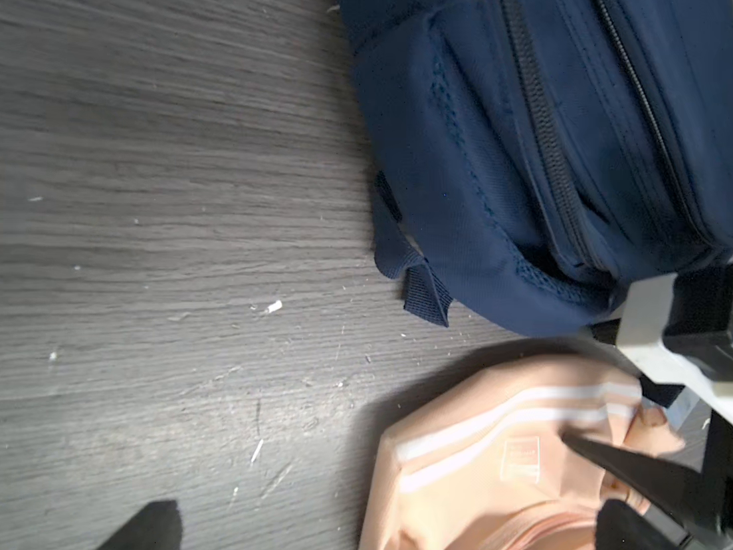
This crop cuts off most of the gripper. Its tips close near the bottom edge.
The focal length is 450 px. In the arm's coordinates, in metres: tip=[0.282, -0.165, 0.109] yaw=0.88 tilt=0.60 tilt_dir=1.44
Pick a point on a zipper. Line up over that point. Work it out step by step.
Zipper: pixel (557, 171)
Spot straight below the gripper: (248, 377)
Offset right in the picture ≈ 0.082 m
Offset up in the picture ≈ 0.073 m
Picture right, in the arm's axes = (cos(yaw), sin(yaw)) = (cos(0.88), sin(0.88)) = (0.637, 0.771)
Picture up, in the arm's axes = (-sin(yaw), cos(yaw)) = (-0.771, 0.637)
Move = offset right × picture right + offset up × picture up = 0.082 × (0.637, 0.771) + 0.073 × (-0.771, 0.637) = (-0.004, 0.110) m
New position = tip + move = (0.282, -0.165) + (-0.004, 0.110) = (0.278, -0.055) m
Distance to move = √((-0.004)² + 0.110²) = 0.110 m
Lined up already (within 0.02 m)? 0.110 ≥ 0.02, so no
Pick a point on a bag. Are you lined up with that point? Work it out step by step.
Bag: pixel (486, 501)
Spot straight below the gripper: (248, 377)
Offset right in the picture ≈ 0.119 m
Offset up in the picture ≈ -0.083 m
Picture right, in the arm's axes = (cos(yaw), sin(yaw)) = (cos(0.88), sin(0.88)) = (0.637, 0.771)
Picture up, in the arm's axes = (-sin(yaw), cos(yaw)) = (-0.771, 0.637)
Move = offset right × picture right + offset up × picture up = 0.119 × (0.637, 0.771) + (-0.083) × (-0.771, 0.637) = (0.140, 0.039) m
New position = tip + move = (0.282, -0.165) + (0.140, 0.039) = (0.422, -0.126) m
Distance to move = √(0.140² + 0.039²) = 0.145 m
Lined up (within 0.02 m)? 0.145 ≥ 0.02, so no
